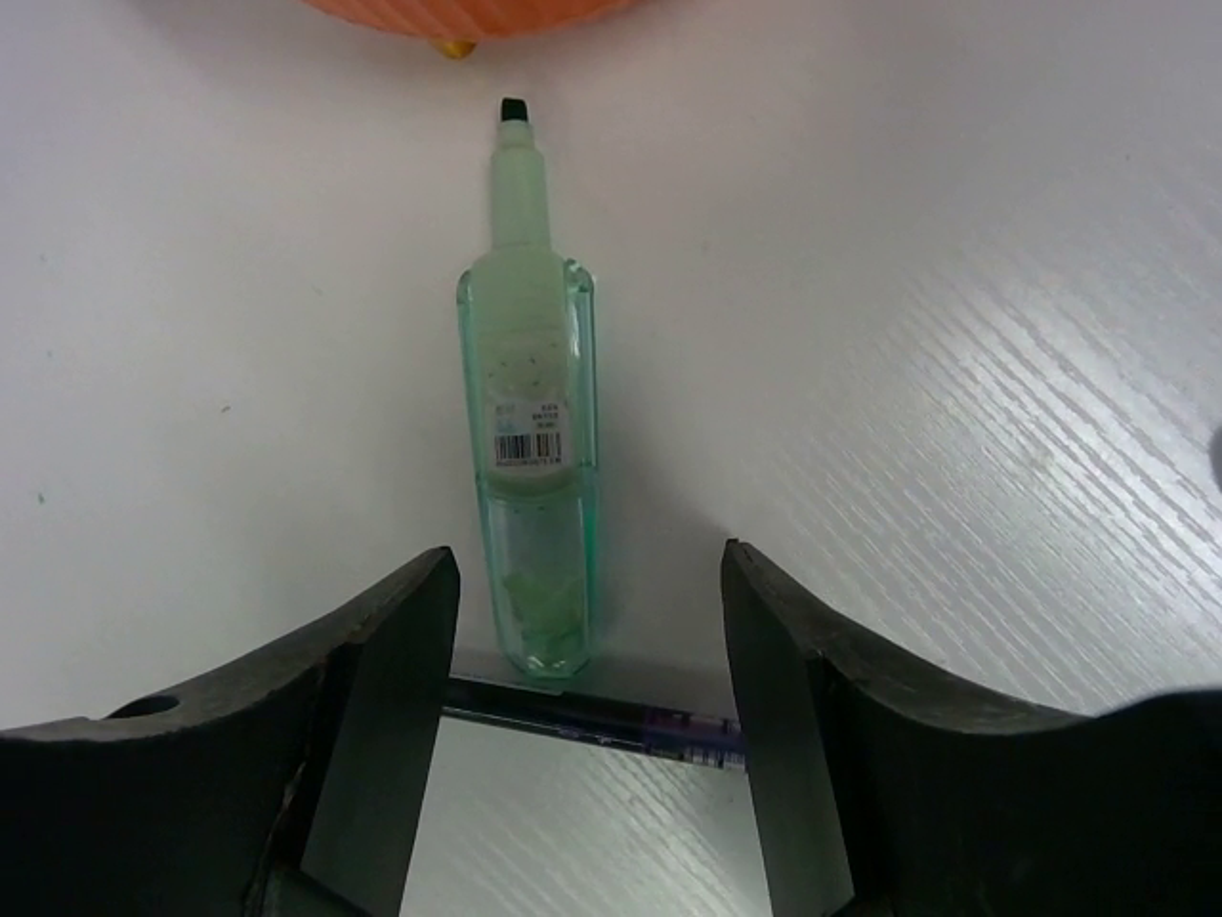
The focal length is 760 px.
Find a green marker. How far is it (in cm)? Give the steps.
Position in the image: (535, 478)
Opposite edges: (518, 99), (537, 684)
Span in the image = sqrt((537 - 518)^2 + (684 - 99)^2) = 585 px
Real span ≈ 11.9 cm
Depth = focal length * real span / span in the image = 760 * 11.9 / 585 = 15.5 cm
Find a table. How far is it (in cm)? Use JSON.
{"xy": [955, 287], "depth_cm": 14.0}
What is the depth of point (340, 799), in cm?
8.6
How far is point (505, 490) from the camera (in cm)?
14.8
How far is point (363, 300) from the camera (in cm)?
16.3
